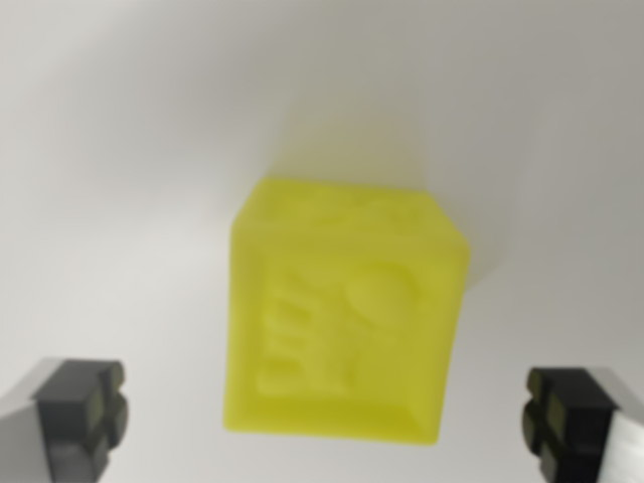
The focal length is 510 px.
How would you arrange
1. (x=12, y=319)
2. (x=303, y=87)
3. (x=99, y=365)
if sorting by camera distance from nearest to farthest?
1. (x=99, y=365)
2. (x=303, y=87)
3. (x=12, y=319)

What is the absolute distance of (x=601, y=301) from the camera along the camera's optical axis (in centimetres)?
17.4

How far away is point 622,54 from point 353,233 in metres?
0.102

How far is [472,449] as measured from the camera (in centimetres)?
19.2

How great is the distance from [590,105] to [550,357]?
3.38 inches

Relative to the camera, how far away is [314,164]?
0.513 ft

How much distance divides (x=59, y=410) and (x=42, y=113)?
9.7cm

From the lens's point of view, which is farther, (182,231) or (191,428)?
(191,428)

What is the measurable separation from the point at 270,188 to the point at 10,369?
11.6 centimetres

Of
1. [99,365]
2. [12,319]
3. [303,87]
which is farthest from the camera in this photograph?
[12,319]

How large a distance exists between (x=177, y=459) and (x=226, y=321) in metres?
0.061

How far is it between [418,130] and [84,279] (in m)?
0.117

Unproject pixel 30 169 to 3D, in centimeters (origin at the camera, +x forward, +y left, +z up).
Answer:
(15.6, 9.1, 2.2)

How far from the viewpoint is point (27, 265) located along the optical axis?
16.6 centimetres

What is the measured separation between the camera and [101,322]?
173 millimetres

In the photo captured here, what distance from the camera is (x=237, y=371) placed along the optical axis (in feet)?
0.386

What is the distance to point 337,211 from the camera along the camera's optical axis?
12.9 centimetres

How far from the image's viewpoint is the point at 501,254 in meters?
0.168

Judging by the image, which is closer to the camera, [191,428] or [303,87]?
[303,87]

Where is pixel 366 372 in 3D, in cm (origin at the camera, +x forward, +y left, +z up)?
(11.9, -0.9, -3.0)

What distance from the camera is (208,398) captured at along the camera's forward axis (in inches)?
7.21

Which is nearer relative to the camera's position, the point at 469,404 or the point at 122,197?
the point at 122,197

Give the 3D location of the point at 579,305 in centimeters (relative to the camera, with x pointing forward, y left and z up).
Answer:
(17.4, -8.5, -2.1)
